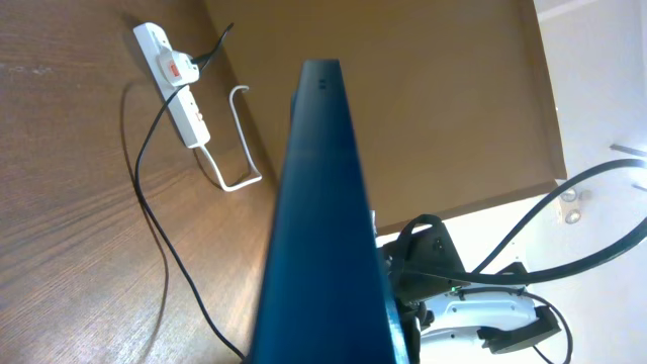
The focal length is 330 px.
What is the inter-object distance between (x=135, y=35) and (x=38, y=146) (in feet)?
0.95

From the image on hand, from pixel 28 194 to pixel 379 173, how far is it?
2.696 ft

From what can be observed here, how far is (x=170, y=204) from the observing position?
463 millimetres

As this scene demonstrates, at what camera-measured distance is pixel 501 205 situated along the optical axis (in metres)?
0.98

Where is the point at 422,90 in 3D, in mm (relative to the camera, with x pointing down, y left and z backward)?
(-257, -273, -913)

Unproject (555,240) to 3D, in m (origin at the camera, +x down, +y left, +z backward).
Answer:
(0.517, -2.081, -2.922)

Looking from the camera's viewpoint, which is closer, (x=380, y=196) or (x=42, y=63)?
(x=42, y=63)

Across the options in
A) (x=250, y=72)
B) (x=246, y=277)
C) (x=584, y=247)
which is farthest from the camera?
(x=584, y=247)

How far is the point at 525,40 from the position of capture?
0.86 m

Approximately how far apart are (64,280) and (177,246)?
0.17m

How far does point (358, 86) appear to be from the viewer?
3.029 feet

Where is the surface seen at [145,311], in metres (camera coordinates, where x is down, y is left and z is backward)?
(0.142, 0.197, -0.358)

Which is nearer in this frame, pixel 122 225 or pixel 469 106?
pixel 122 225

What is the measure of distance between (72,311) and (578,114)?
10.804ft

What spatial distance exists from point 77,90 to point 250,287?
1.346 ft

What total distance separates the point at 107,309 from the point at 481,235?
3.00 metres

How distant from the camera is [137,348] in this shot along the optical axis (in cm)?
33.5

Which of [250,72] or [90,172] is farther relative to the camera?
[250,72]

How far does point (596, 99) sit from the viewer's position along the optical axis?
2.55 metres

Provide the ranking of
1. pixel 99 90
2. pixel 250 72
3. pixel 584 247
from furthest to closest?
pixel 584 247 > pixel 250 72 > pixel 99 90

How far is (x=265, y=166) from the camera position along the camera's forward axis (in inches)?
36.46

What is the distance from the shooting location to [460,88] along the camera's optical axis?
2.963 feet

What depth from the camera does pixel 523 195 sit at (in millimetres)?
964
